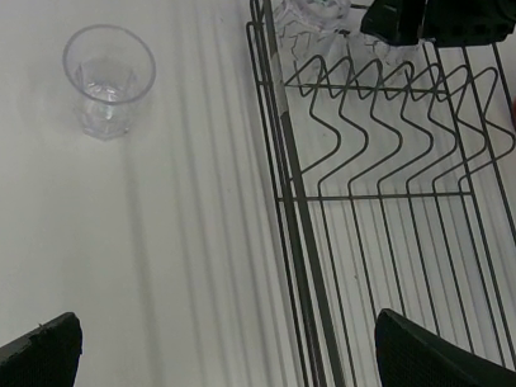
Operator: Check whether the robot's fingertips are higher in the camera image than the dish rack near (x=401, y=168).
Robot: No
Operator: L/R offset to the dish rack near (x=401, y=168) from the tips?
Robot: Right 16.4 centimetres
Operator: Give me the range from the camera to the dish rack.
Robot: 46.4 centimetres
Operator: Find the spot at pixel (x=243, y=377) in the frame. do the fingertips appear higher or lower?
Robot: Higher
